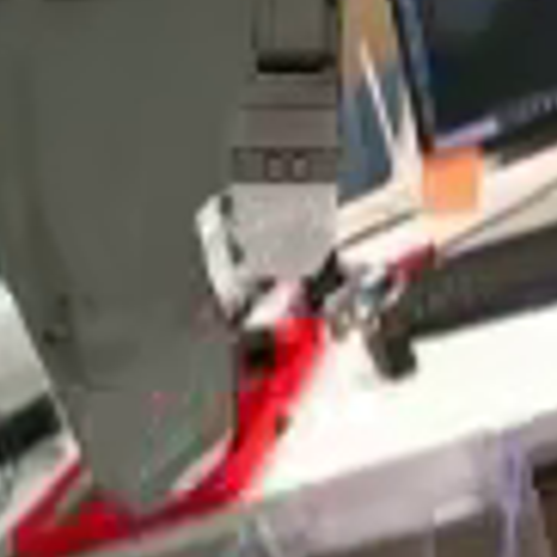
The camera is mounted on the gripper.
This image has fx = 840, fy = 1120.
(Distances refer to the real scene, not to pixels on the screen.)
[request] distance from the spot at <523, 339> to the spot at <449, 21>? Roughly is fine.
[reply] Close to 37 centimeters.
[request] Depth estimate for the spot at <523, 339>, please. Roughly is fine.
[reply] That's 71 centimeters.
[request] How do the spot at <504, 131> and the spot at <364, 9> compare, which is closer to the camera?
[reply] The spot at <504, 131> sits closer.
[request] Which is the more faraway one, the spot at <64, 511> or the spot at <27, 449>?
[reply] Farther: the spot at <27, 449>
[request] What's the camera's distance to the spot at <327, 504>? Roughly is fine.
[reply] Estimated at 31 centimeters.
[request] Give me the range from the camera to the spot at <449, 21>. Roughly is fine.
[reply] Roughly 96 centimeters from the viewpoint.
